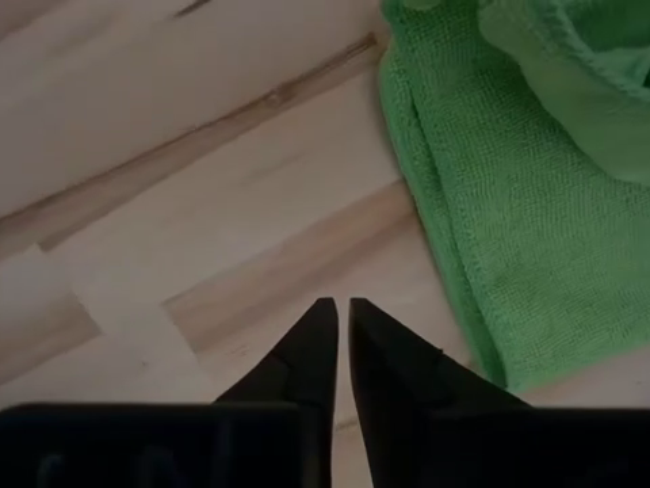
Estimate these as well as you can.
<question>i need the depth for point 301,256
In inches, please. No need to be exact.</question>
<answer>I'd say 7 in.</answer>
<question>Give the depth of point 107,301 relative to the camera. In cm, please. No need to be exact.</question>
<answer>Somewhere near 18 cm.</answer>
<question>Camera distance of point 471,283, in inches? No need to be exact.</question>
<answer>It's 8 in away.</answer>
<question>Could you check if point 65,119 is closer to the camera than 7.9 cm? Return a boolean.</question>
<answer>False</answer>
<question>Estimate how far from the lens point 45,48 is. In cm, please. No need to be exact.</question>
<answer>I'd estimate 15 cm.</answer>
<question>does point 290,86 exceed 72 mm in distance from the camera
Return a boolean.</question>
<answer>True</answer>
